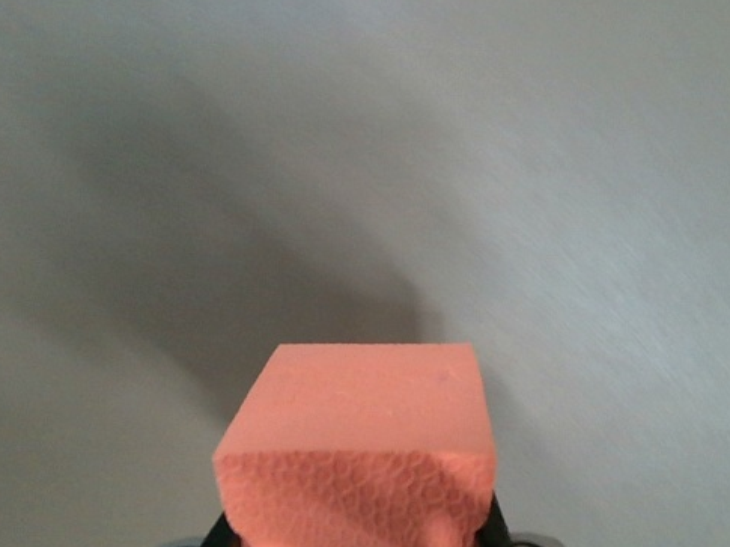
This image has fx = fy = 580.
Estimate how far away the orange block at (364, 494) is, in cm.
12.1
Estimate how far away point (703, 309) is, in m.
0.208
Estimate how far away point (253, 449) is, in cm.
11.8
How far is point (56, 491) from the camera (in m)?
0.228
